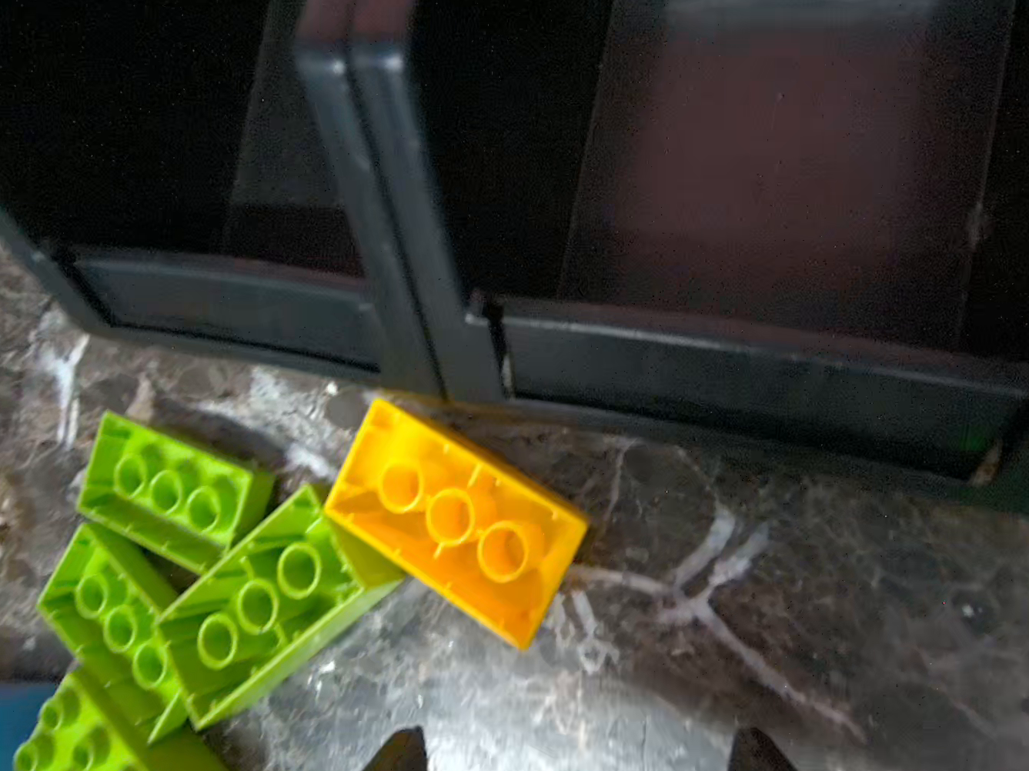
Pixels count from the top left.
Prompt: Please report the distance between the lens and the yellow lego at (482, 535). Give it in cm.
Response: ~12.6 cm.

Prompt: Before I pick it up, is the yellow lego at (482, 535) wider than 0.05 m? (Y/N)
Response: N.

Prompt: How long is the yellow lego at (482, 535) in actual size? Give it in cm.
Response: ~6.4 cm.

